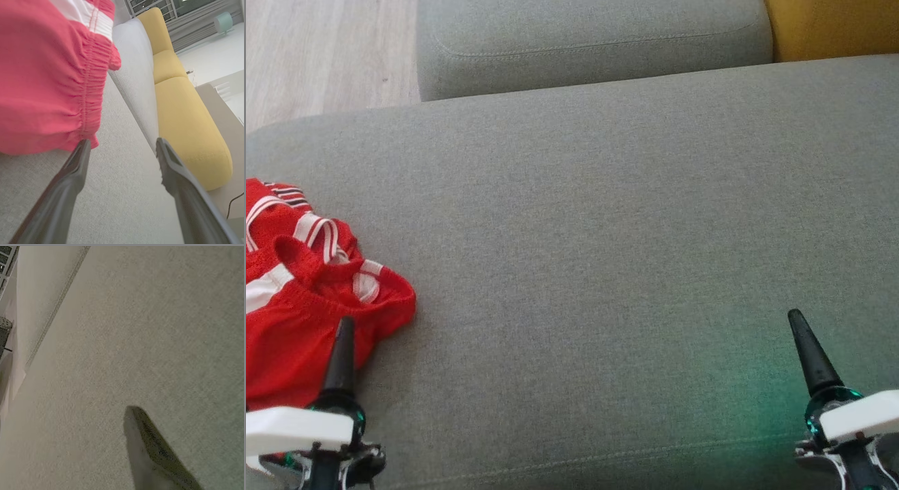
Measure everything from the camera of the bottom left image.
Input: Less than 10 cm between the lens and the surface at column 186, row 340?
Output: no
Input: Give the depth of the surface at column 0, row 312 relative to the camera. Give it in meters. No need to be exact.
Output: about 4.09 m
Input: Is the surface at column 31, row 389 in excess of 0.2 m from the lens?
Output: yes
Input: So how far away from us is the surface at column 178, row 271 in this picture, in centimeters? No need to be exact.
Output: about 23 cm
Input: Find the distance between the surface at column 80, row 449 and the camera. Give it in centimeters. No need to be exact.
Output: about 26 cm
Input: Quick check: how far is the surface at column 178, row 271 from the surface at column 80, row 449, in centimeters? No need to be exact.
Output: about 15 cm
